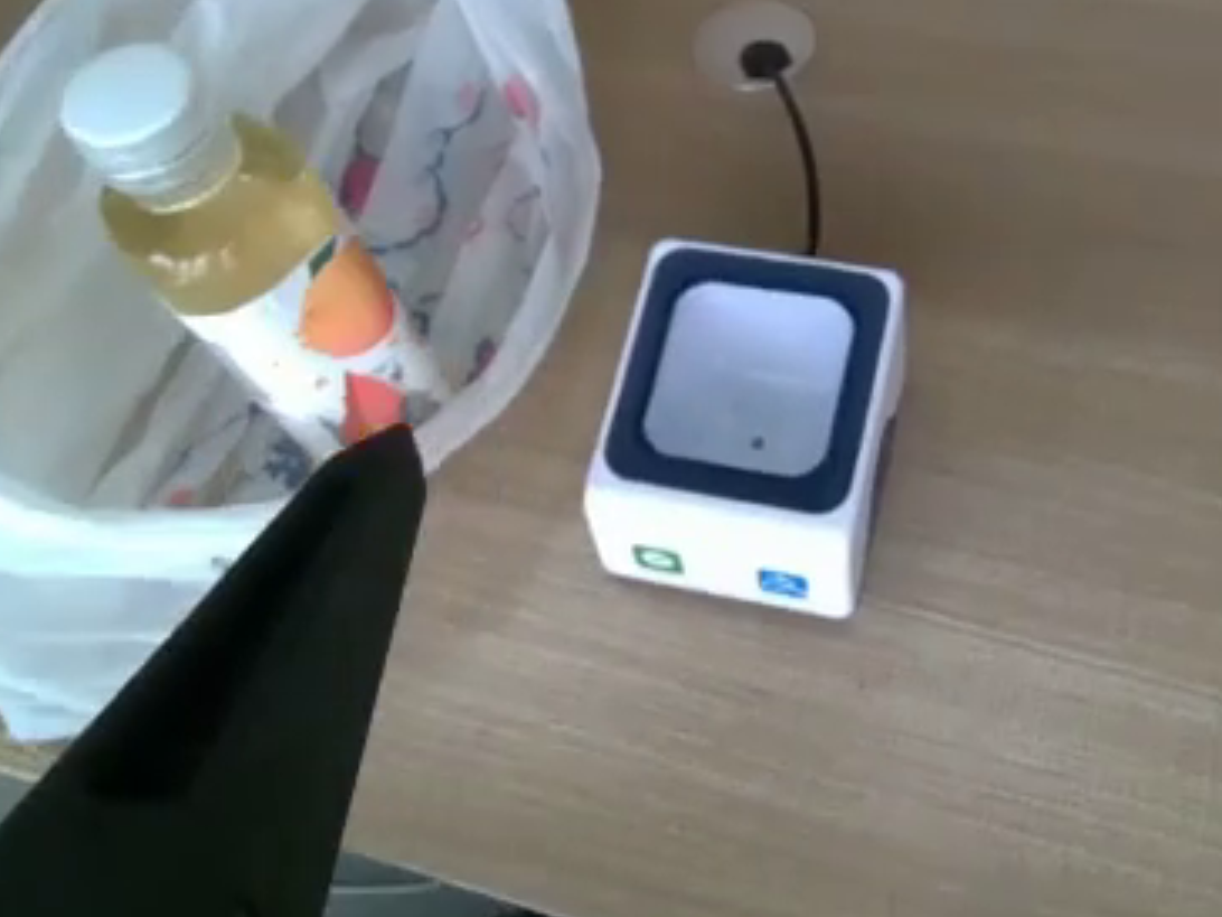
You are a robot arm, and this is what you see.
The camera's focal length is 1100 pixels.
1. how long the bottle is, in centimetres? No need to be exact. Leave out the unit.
15
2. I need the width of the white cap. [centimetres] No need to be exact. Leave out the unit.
3
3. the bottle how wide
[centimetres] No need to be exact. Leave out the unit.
6
